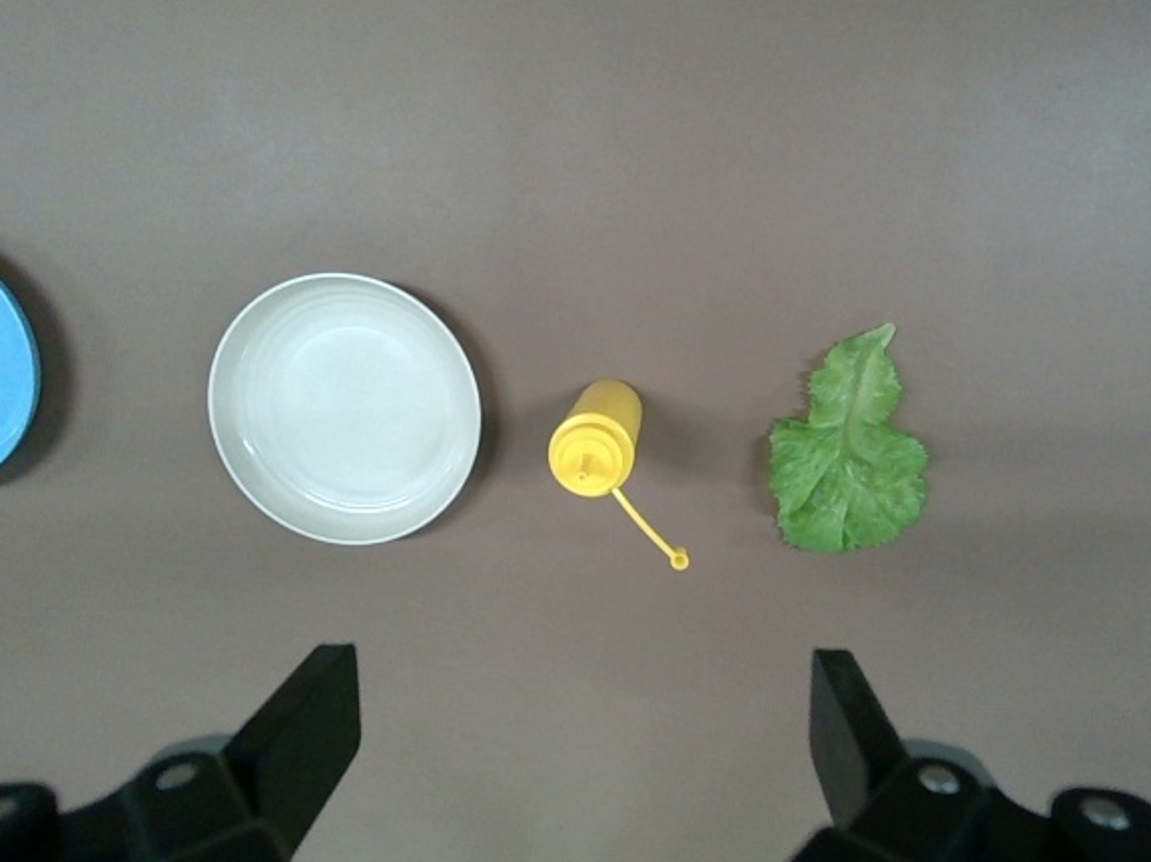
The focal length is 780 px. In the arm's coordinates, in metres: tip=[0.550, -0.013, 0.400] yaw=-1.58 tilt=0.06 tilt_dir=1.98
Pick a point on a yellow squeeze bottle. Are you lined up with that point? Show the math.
Yellow squeeze bottle: pixel (595, 441)
Going straight down, the gripper lands at: (652, 391)
Error right in the picture ≈ -0.026 m
Error up in the picture ≈ -0.005 m
Picture right, in the arm's axes = (cos(yaw), sin(yaw)) = (cos(-1.58), sin(-1.58)) = (-0.009, -1.000)
Picture up, in the arm's axes = (-sin(yaw), cos(yaw)) = (1.000, -0.009)
Move = error right * picture right + error up * picture up = -0.026 * (-0.009, -1.000) + (-0.005) * (1.000, -0.009) = (-0.005, 0.026) m
Target = tip + move = (0.550, -0.013) + (-0.005, 0.026) = (0.545, 0.013) m
Distance to move = sqrt((-0.005)^2 + 0.026^2) = 0.026 m
Lined up (within 0.02 m)? 0.026 >= 0.02, so no
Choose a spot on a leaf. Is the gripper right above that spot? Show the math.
Leaf: pixel (848, 483)
Going straight down, the gripper lands at: (652, 391)
Error right in the picture ≈ 0.140 m
Error up in the picture ≈ -0.064 m
Picture right, in the arm's axes = (cos(yaw), sin(yaw)) = (cos(-1.58), sin(-1.58)) = (-0.009, -1.000)
Picture up, in the arm's axes = (-sin(yaw), cos(yaw)) = (1.000, -0.009)
Move = error right * picture right + error up * picture up = 0.140 * (-0.009, -1.000) + (-0.064) * (1.000, -0.009) = (-0.065, -0.139) m
Target = tip + move = (0.550, -0.013) + (-0.065, -0.139) = (0.485, -0.152) m
Distance to move = sqrt((-0.065)^2 + (-0.139)^2) = 0.153 m
Lined up (within 0.02 m)? 0.153 >= 0.02, so no
